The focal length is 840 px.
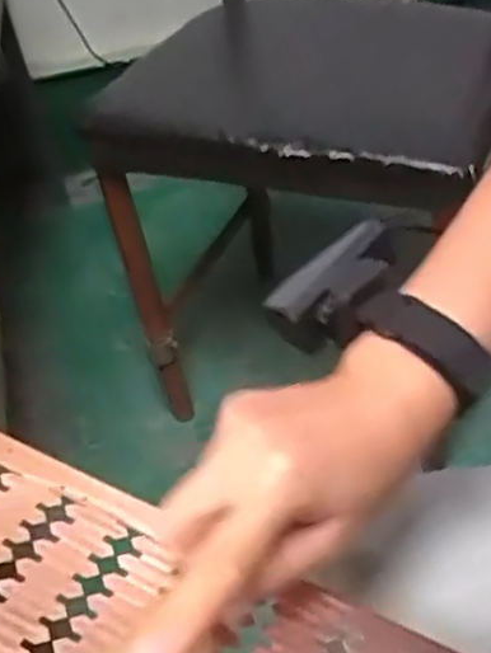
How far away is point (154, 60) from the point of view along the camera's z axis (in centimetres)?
90.9

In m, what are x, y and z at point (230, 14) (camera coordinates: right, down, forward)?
(-0.015, -0.345, 0.931)

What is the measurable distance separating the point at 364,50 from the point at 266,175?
0.911ft

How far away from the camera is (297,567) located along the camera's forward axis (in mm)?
324

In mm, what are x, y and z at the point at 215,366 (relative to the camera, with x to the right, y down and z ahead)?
(-37, 52, 1107)

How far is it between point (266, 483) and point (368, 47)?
2.368 ft

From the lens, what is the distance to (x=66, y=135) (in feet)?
4.870

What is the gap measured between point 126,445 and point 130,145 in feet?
1.311

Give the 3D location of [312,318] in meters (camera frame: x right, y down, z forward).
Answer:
(0.032, -0.004, 0.392)

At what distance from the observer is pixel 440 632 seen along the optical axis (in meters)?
0.400

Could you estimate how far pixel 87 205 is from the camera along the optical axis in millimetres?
1397

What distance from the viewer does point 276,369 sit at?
116.1cm

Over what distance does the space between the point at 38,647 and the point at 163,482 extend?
71.2 cm

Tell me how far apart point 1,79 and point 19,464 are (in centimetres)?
99.5

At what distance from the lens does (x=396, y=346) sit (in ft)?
1.230

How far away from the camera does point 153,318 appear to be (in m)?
0.951

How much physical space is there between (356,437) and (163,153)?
1.642 ft

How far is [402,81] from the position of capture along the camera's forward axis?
37.31 inches
